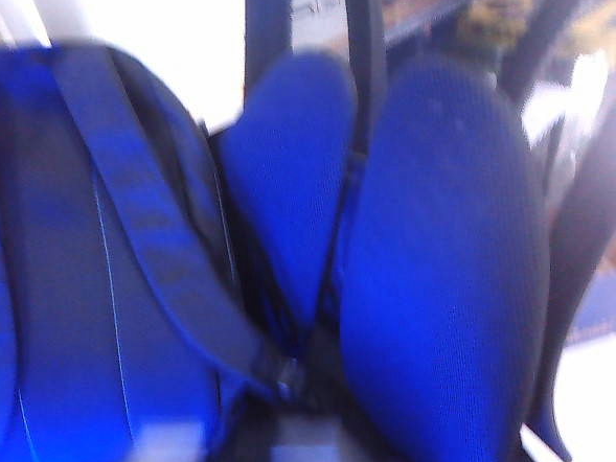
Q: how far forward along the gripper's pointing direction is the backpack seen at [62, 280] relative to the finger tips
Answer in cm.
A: Approximately 31.2 cm.
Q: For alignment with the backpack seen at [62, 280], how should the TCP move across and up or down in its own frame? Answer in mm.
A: Left 220 mm; down 201 mm.
